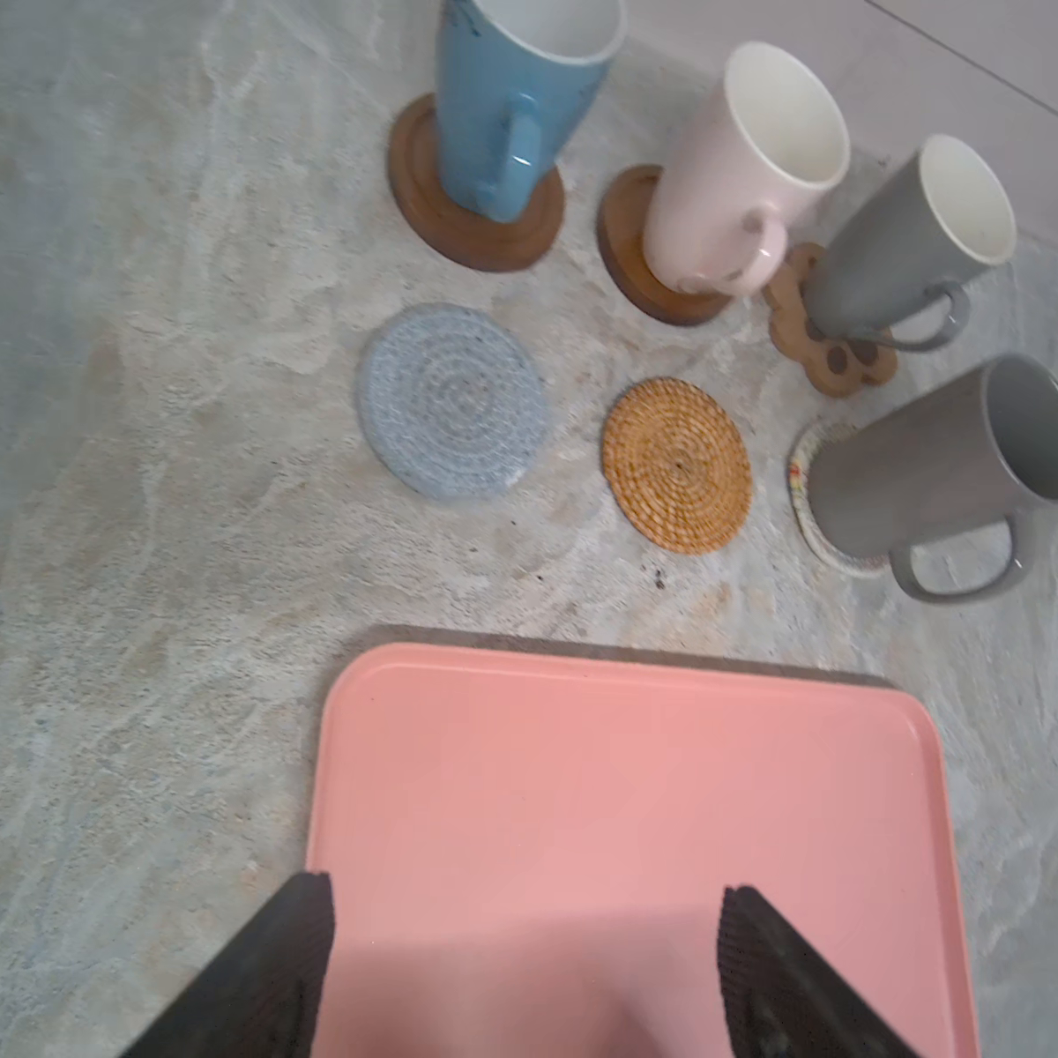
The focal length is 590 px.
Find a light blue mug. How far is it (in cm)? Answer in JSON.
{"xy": [521, 53], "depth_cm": 25.4}
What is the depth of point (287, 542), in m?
0.284
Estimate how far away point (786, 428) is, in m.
0.419
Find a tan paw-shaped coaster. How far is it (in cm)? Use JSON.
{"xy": [845, 365], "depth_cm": 44.6}
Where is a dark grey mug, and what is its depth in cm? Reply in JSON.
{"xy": [973, 457], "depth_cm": 30.5}
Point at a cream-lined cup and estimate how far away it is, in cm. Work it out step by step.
Pixel: (715, 222)
Endpoints: (679, 139), (801, 216)
Apparent size = sqrt((801 - 679)^2 + (216 - 139)^2) = 144 px
Actual size: about 7.8 cm
Depth = focal length * actual size / apparent size = 590 * 7.8 / 144 = 32.0 cm
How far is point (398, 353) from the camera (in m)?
0.318
